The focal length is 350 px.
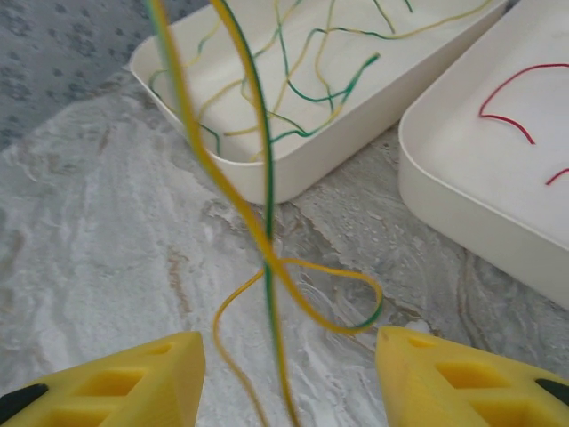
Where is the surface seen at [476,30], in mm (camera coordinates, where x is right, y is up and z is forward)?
(177, 170, 319)

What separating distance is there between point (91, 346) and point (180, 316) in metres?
0.080

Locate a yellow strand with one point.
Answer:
(200, 151)

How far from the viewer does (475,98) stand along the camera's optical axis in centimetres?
35.6

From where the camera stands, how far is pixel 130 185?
15.05 inches

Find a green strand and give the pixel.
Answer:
(258, 116)

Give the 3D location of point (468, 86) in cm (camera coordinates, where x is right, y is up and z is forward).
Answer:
(17.6, 12.3, 33.3)

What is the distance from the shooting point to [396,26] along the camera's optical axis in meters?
0.451

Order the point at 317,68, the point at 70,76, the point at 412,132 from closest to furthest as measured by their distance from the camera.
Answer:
1. the point at 412,132
2. the point at 317,68
3. the point at 70,76

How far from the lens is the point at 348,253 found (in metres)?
0.299

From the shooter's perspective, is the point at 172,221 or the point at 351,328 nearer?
the point at 351,328

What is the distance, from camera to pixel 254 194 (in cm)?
31.1

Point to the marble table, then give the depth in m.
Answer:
(98, 231), 0.355 m

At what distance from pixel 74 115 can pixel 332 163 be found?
37.3cm

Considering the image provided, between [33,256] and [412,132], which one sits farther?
[33,256]

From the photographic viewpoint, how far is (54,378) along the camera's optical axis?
0.068m

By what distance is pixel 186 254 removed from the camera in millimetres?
324

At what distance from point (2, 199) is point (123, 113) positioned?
17.3 centimetres

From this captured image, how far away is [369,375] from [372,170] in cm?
18.7

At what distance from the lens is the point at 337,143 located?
30.0cm
